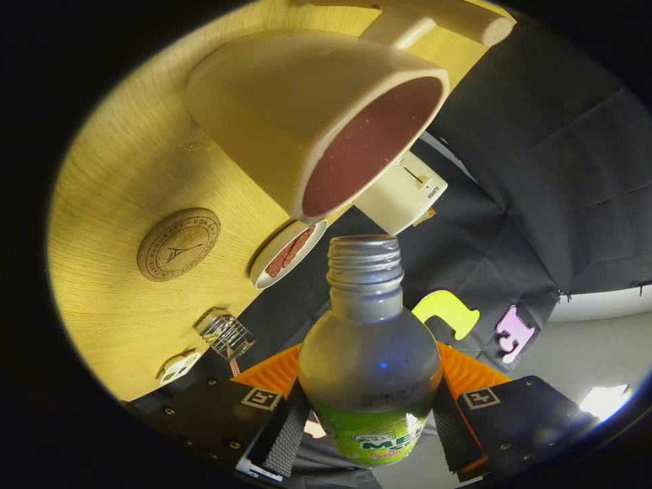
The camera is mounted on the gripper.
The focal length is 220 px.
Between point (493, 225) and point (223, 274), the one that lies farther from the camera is point (493, 225).
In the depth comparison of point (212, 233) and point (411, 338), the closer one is point (411, 338).
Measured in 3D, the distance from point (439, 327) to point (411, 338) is 0.782 m.
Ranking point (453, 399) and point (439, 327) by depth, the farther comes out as point (439, 327).
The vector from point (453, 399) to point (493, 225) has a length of 1.026 m.
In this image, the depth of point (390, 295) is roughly 0.083 m.
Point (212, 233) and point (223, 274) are 0.127 m apart.
